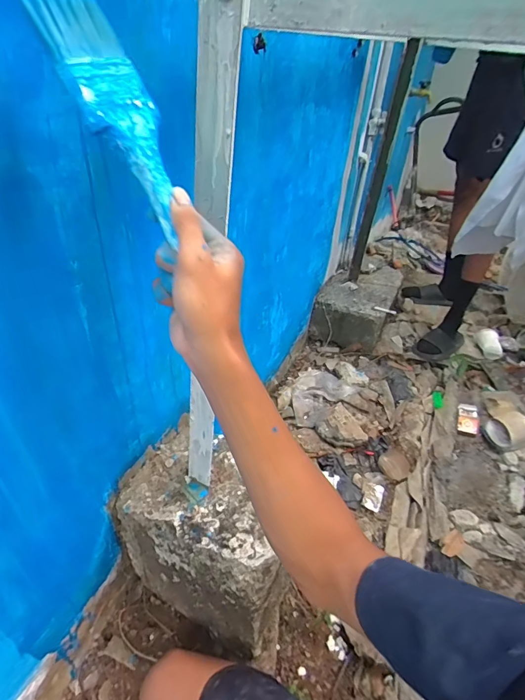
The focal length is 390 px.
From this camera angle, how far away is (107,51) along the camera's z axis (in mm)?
274

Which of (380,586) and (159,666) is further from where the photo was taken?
(159,666)

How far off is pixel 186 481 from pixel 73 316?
1.153 feet

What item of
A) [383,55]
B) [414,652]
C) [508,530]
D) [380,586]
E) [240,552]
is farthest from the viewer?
[383,55]

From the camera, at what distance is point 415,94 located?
70.28 inches

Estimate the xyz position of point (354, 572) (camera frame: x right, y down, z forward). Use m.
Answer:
(0.078, 0.189, 0.332)

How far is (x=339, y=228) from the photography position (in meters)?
1.45

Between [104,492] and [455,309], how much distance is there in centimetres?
144.8

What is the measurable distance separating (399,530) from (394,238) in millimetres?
1759

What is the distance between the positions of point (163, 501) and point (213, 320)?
0.46 metres

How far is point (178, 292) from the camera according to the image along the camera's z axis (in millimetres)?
282

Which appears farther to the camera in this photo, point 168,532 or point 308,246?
point 308,246

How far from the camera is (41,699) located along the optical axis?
2.137ft

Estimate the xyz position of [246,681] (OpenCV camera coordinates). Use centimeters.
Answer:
(-2.3, 48.4, 57.0)

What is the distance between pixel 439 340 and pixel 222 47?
1.39 m

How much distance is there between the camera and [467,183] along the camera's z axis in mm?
1504

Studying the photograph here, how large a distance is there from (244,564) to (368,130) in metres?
1.40

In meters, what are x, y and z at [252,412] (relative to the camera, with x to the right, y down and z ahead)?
(-0.008, 0.050, 0.318)

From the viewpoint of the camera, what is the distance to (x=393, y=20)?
0.27 meters

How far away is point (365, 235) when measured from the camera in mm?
1415

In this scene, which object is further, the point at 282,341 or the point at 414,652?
the point at 282,341

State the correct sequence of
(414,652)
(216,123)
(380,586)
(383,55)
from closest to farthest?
(414,652) → (380,586) → (216,123) → (383,55)

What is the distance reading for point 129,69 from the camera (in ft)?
0.94
